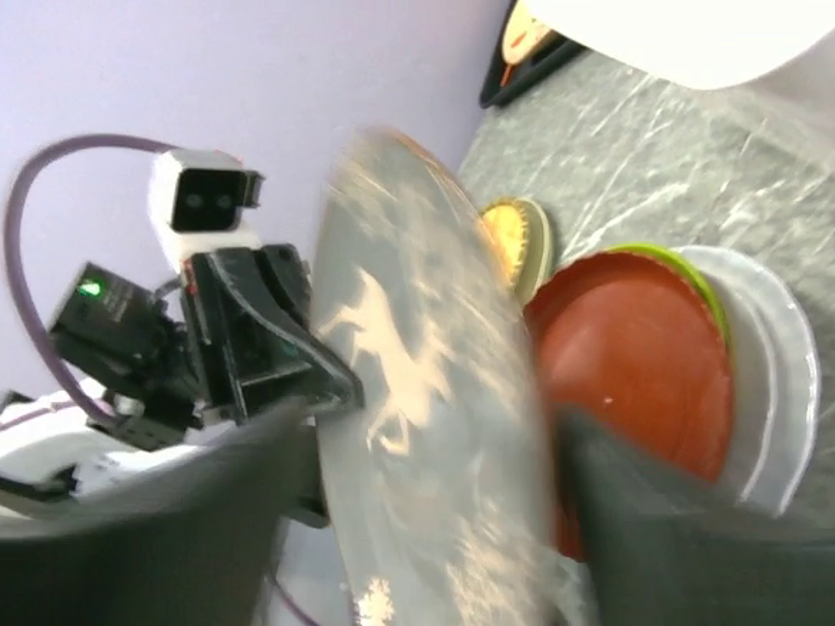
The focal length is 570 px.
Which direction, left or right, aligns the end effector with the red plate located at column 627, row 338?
right
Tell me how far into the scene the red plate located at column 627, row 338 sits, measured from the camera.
approx. 12.8 inches
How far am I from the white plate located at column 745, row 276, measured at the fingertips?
approx. 8.9 inches
